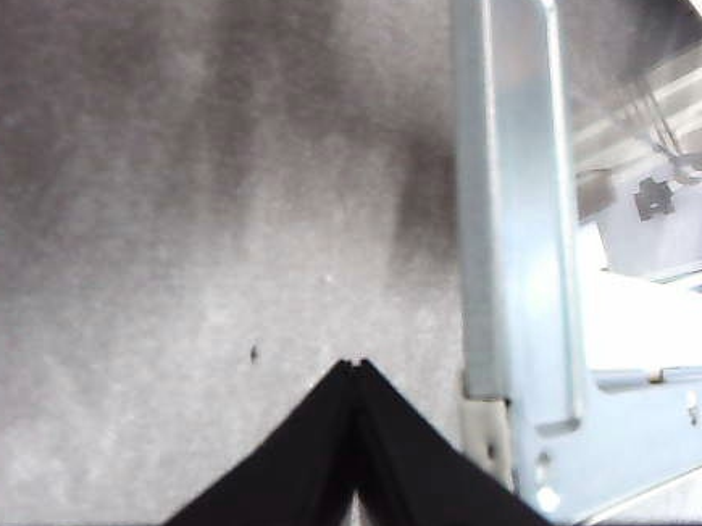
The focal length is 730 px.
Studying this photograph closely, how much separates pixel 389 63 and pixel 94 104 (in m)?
0.09

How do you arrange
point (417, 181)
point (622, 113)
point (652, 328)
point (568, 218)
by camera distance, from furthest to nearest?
1. point (622, 113)
2. point (652, 328)
3. point (417, 181)
4. point (568, 218)

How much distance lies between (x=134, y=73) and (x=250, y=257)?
0.169ft

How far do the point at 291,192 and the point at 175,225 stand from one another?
35mm

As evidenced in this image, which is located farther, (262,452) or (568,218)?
(568,218)

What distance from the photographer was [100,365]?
150 millimetres

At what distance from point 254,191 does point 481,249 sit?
0.07m

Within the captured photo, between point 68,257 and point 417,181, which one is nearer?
point 68,257

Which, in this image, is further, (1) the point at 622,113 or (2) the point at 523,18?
(1) the point at 622,113

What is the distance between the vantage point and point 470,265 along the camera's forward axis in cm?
12.6

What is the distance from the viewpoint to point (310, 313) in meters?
0.20

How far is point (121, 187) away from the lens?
0.15m

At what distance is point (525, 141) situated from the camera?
134 mm

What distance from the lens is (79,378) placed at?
0.15 m

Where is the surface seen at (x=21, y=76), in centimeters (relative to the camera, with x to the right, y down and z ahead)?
(-5.8, -3.3, 12.8)

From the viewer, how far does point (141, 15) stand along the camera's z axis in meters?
0.14

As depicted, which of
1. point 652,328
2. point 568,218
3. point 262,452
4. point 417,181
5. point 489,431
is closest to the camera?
point 262,452

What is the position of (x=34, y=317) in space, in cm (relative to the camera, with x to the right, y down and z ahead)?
(-5.9, 1.0, 13.7)

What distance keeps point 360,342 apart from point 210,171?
7.5cm

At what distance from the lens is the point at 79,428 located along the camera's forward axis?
14.8 cm

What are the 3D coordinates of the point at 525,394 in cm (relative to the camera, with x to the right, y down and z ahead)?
(3.0, 2.3, 12.8)

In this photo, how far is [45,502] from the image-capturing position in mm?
146

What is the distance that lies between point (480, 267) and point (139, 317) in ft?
0.24
